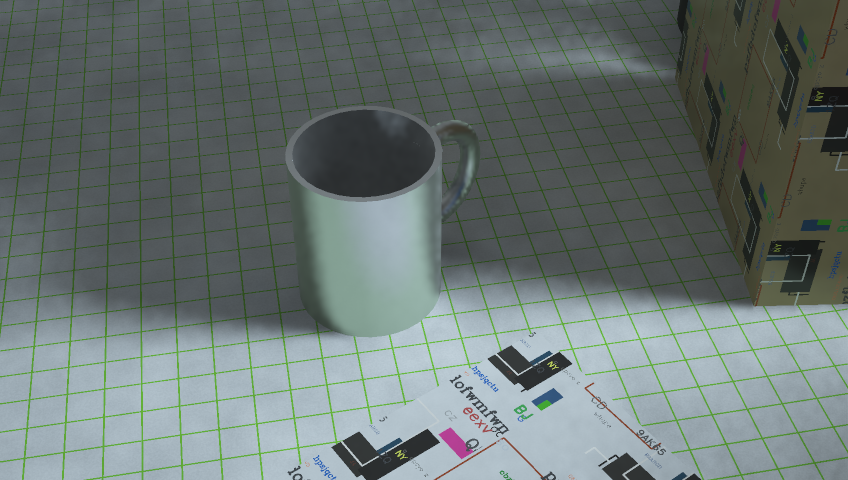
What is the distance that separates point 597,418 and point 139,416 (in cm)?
19.7

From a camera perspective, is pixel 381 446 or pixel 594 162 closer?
pixel 381 446

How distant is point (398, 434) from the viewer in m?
0.48

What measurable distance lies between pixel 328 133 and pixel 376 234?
64mm

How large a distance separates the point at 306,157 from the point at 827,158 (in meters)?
0.23

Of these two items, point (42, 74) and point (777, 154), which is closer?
point (777, 154)

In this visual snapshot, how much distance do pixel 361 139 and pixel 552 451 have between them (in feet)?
0.55

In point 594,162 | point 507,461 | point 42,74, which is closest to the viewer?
point 507,461

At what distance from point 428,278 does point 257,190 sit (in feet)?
0.43

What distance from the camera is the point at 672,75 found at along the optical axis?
685mm

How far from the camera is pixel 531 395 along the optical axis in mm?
500

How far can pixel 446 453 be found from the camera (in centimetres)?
47.7

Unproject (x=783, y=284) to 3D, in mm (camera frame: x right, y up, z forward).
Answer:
(167, -21, 530)

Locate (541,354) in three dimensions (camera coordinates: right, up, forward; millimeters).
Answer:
(53, -52, 518)

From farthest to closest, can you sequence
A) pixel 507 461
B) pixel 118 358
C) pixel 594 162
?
1. pixel 594 162
2. pixel 118 358
3. pixel 507 461

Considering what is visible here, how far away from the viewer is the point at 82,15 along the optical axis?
738 millimetres

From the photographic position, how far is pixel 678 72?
673mm

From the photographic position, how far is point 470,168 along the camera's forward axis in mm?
554

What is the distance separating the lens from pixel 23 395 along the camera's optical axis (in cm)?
50.1

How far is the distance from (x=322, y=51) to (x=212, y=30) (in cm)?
7.5

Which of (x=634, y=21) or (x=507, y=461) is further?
(x=634, y=21)

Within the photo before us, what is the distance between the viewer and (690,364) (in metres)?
0.51

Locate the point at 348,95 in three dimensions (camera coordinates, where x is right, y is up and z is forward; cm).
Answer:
(-4.4, 8.5, 67.0)
